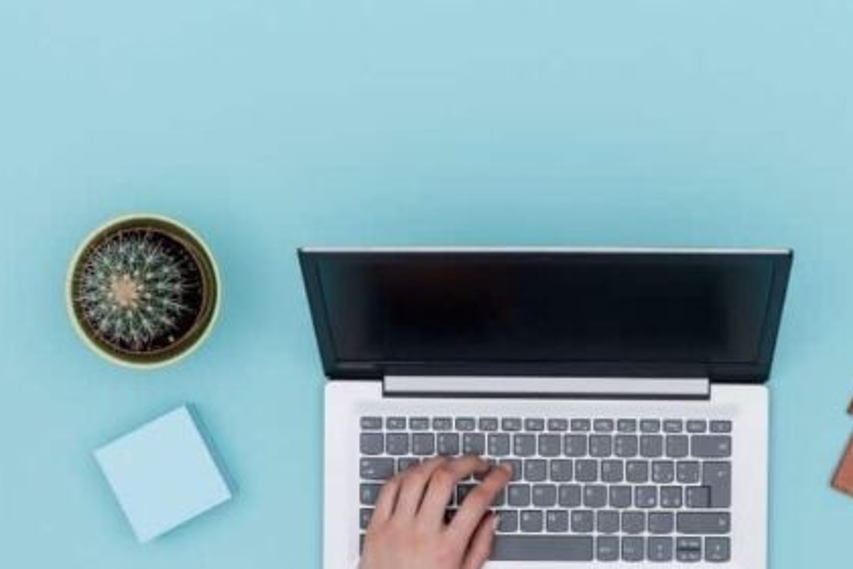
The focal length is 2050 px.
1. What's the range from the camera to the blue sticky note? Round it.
It's roughly 5 feet from the lens.
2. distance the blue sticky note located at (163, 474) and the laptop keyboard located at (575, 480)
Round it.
They're about 1 foot apart.
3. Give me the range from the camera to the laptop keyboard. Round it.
Roughly 5 feet.
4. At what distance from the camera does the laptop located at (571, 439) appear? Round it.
Looks like 5 feet.
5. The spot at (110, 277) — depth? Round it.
Approximately 5 feet.
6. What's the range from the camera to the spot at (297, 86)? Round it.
Depth: 5 feet.
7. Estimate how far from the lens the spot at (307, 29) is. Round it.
Close to 5 feet.
